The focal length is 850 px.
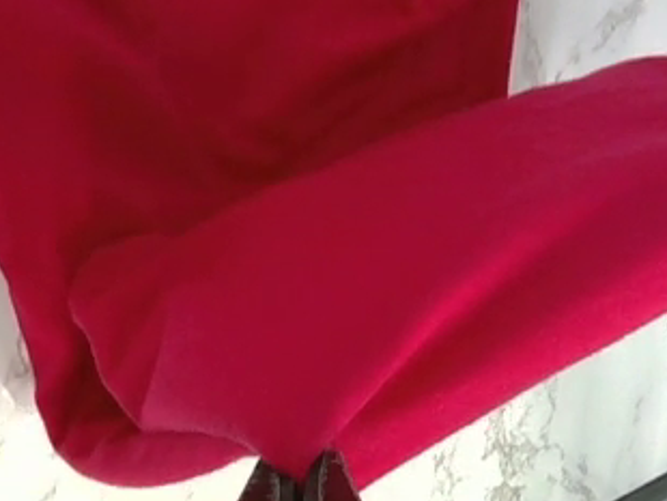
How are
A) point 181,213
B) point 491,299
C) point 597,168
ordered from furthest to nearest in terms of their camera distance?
point 181,213
point 597,168
point 491,299

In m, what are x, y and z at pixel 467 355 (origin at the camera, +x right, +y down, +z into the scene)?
(0.027, 0.021, 0.168)

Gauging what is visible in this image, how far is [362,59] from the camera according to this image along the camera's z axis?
301 millimetres

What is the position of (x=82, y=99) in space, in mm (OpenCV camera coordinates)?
(-71, -42, 245)

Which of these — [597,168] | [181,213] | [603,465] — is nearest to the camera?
[597,168]

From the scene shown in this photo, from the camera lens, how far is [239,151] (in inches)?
11.12

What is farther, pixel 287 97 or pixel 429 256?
pixel 287 97

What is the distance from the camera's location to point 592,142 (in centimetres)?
21.2

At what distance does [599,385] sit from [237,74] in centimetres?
30.9

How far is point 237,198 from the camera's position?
0.925 feet

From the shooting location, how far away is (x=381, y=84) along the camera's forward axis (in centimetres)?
31.0

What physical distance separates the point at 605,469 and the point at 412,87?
1.037ft

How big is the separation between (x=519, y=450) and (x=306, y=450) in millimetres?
346

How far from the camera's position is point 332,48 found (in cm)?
29.3

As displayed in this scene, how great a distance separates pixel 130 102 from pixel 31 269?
0.057 metres

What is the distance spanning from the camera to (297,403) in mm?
146

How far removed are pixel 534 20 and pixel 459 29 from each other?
2.27 inches

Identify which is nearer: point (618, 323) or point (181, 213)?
point (618, 323)

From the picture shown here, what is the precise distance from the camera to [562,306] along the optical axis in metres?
0.178

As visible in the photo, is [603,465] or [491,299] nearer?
[491,299]

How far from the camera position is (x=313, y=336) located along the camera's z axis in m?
0.162

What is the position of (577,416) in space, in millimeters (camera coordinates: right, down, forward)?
(141, 96, 481)

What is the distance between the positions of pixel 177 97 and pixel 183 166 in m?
0.021
